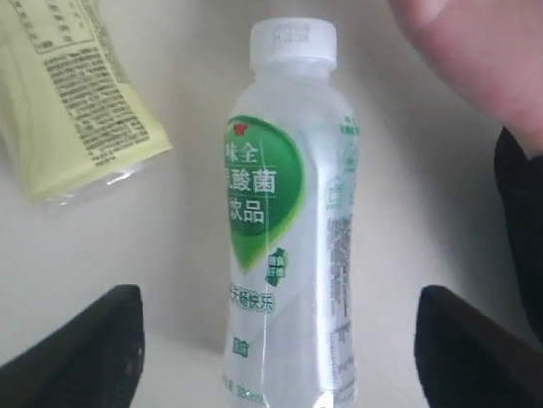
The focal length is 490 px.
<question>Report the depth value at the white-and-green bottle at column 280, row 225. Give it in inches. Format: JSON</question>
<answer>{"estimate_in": 8.0}</answer>
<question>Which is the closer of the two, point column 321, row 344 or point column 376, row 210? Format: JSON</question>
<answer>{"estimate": "point column 321, row 344"}</answer>
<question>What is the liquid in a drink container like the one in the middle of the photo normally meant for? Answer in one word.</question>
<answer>Drinking</answer>
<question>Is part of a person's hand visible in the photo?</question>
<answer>Yes, part of a hand is visible at the top right.</answer>
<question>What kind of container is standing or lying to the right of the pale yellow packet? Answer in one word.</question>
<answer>Bottle</answer>
